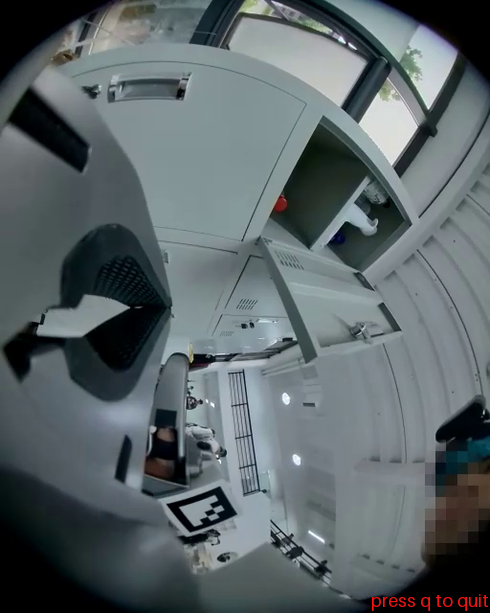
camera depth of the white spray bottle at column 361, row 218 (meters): 0.33
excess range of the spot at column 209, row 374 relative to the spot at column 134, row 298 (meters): 6.49
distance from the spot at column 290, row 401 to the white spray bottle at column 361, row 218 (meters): 6.39
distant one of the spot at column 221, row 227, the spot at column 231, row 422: spot at column 231, row 422
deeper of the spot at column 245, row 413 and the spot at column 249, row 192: spot at column 245, row 413
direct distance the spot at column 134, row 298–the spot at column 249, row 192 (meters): 0.23
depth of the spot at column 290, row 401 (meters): 4.98
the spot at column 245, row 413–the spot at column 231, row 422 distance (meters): 0.78
